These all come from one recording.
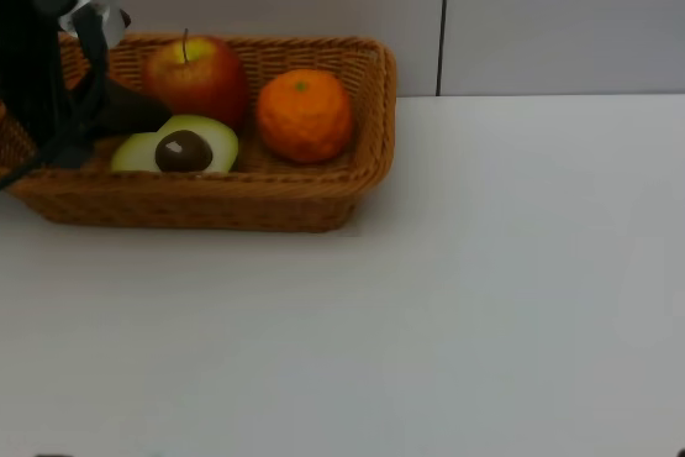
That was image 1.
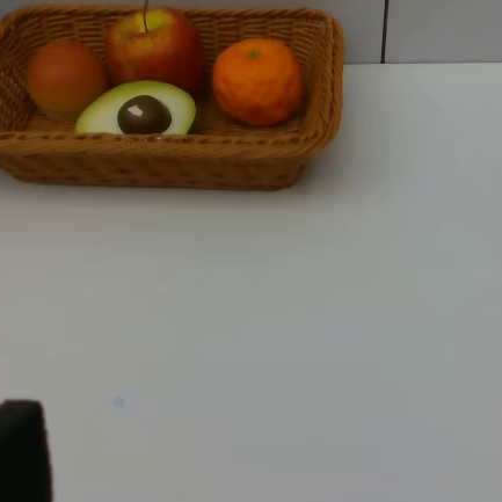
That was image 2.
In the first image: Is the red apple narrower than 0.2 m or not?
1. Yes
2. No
1
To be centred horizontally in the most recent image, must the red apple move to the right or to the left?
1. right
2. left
1
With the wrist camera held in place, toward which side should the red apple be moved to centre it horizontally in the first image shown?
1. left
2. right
2
